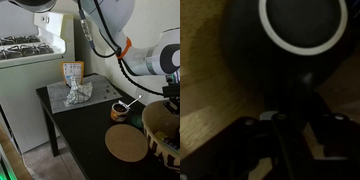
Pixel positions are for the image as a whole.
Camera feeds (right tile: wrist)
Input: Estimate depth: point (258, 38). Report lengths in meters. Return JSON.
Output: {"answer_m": 0.143}
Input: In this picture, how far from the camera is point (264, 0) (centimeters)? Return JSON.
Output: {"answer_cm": 13.9}
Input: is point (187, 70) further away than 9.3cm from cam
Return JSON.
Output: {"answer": true}
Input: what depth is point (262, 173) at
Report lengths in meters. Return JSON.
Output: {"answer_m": 0.181}
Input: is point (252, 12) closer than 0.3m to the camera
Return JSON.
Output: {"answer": true}
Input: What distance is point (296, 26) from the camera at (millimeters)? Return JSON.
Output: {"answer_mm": 142}
